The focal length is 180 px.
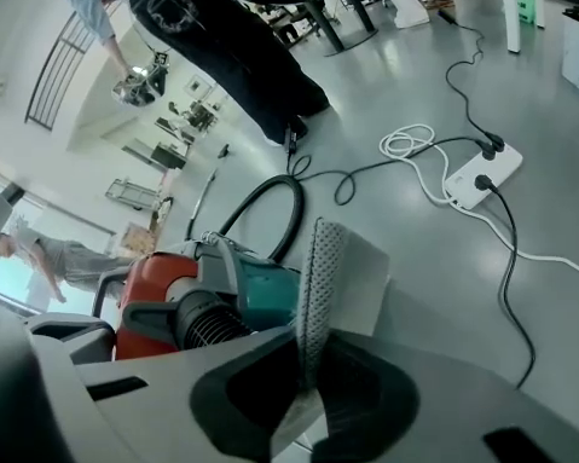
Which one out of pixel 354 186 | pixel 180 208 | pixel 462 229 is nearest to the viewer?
pixel 462 229

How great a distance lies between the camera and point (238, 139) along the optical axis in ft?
5.04

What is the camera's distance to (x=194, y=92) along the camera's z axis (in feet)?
9.27

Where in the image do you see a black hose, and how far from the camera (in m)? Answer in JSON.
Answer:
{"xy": [296, 210], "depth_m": 0.638}

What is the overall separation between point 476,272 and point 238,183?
1176 millimetres

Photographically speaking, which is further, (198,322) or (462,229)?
(462,229)

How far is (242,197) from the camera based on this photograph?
3.286 feet

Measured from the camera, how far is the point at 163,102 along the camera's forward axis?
11.712 feet

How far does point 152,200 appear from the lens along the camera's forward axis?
9.177 feet

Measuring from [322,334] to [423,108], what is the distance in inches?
30.50

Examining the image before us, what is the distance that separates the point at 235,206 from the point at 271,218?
363mm

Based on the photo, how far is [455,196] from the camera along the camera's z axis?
333mm

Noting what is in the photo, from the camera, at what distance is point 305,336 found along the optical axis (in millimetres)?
87

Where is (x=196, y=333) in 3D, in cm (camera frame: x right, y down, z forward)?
(-7.8, 8.2, 13.2)

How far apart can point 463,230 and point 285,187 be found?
2.100ft

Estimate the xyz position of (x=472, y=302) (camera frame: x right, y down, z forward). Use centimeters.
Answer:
(36.4, 14.5, 24.9)

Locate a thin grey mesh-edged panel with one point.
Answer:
[323, 271]

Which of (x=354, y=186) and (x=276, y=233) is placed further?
(x=276, y=233)

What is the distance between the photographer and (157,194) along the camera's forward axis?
2.90m
